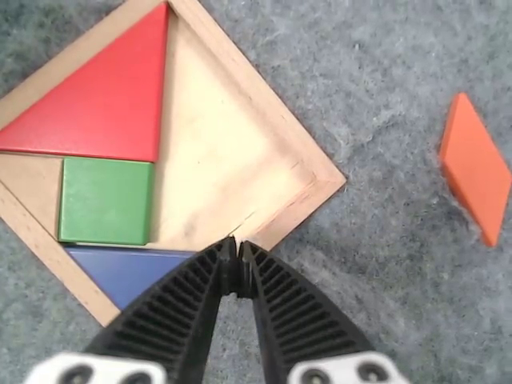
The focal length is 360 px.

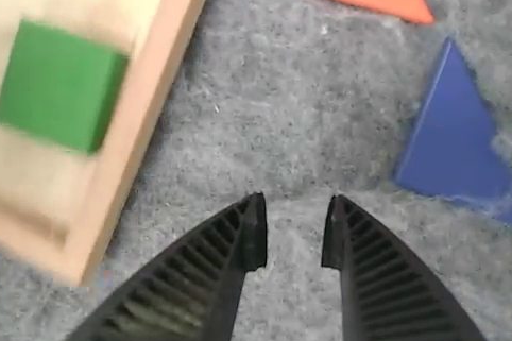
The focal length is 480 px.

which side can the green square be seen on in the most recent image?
Left
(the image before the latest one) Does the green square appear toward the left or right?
Left
